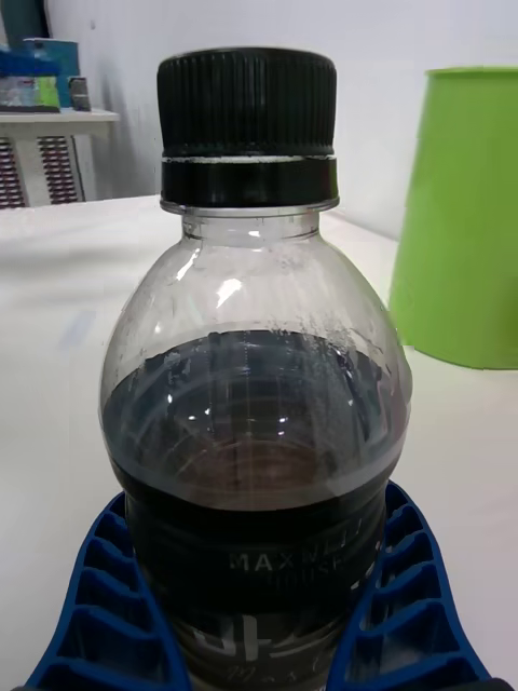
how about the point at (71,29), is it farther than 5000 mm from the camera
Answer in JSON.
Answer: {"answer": false}
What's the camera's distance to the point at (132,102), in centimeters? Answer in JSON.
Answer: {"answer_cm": 167.9}
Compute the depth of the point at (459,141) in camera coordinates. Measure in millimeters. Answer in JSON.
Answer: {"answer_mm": 302}
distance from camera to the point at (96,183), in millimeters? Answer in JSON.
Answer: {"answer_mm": 2617}
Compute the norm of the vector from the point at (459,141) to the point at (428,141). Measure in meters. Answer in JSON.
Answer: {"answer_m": 0.033}
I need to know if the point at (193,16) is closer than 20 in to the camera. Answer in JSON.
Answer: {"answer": false}
